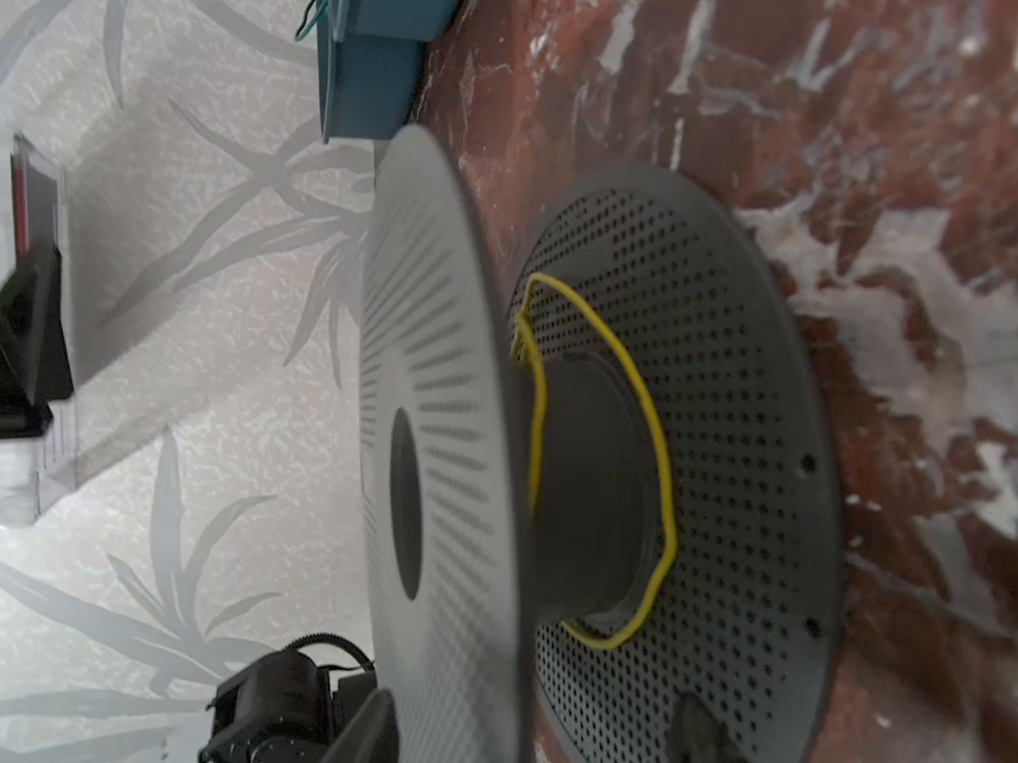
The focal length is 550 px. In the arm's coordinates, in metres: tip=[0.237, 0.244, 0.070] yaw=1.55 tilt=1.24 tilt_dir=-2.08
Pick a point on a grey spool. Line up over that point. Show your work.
Grey spool: pixel (737, 640)
Where the gripper would land: (778, 654)
Error right in the picture ≈ -0.012 m
Error up in the picture ≈ -0.002 m
Picture right, in the arm's axes = (cos(yaw), sin(yaw)) = (cos(1.55), sin(1.55)) = (0.021, 1.000)
Picture up, in the arm's axes = (-sin(yaw), cos(yaw)) = (-1.000, 0.021)
Move = error right × picture right + error up × picture up = -0.012 × (0.021, 1.000) + (-0.002) × (-1.000, 0.021) = (0.002, -0.012) m
Target = tip + move = (0.237, 0.244) + (0.002, -0.012) = (0.239, 0.232) m
Distance to move = √(0.002² + (-0.012)²) = 0.012 m
Lined up before moving (within 0.02 m)? 0.012 < 0.02, so yes
